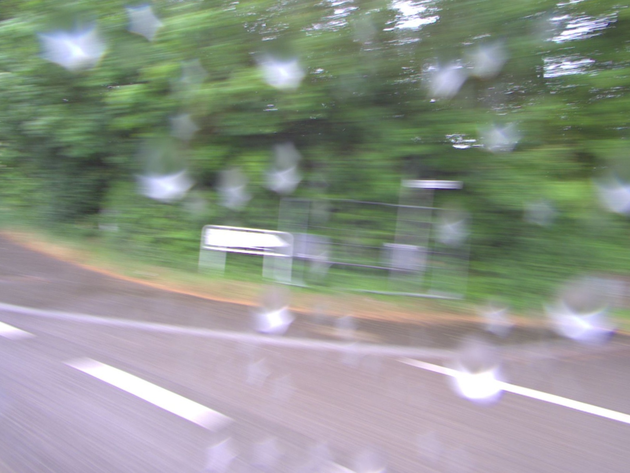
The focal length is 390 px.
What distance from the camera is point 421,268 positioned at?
8.36 metres

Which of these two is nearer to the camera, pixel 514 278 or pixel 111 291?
pixel 111 291

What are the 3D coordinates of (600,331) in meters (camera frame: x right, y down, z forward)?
(5.51, 1.76, 7.21)

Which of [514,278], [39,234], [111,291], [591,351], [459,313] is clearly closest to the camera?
[591,351]

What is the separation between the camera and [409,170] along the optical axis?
8.68m

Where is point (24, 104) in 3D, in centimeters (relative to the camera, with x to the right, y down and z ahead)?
(-745, -325, 1044)

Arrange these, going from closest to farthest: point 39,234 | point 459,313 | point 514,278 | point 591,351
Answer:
point 591,351, point 459,313, point 514,278, point 39,234

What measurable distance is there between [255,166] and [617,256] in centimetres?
888

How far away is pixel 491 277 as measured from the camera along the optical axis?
8.32 meters

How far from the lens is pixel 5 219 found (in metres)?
12.2

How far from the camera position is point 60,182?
37.9ft

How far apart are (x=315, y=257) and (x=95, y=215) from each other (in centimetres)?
754

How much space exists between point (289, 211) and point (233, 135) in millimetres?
1928

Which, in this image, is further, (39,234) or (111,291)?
(39,234)

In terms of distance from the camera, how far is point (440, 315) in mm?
7600

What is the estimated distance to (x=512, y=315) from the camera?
319 inches

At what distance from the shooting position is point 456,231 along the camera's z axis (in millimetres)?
8168

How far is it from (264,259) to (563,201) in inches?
260

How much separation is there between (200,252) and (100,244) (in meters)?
2.97

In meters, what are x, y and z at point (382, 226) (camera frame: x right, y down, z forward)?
(1.47, -0.20, 8.39)

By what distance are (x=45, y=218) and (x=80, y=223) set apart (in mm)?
1112

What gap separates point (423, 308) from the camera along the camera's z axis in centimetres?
787

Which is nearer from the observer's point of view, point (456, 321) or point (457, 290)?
point (456, 321)
